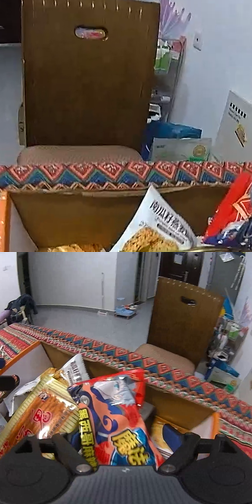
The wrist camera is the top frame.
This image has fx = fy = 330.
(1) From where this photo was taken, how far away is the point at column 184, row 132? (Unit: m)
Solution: Approx. 1.65 m
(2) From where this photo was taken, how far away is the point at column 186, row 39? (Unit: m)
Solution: Approx. 1.84 m
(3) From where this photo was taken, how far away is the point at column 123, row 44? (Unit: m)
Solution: Approx. 0.94 m
